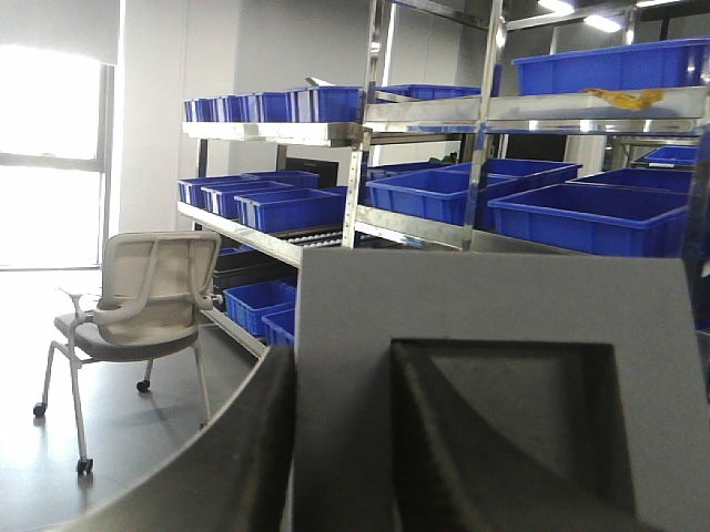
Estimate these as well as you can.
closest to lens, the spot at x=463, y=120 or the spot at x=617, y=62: the spot at x=617, y=62
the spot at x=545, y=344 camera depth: 5 in
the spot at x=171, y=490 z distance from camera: 3 in
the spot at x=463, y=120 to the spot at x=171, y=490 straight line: 72 in
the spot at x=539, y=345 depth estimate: 5 in
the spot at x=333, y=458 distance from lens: 4 in
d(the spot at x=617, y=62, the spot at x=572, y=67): 5 in
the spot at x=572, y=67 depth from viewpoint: 57 in
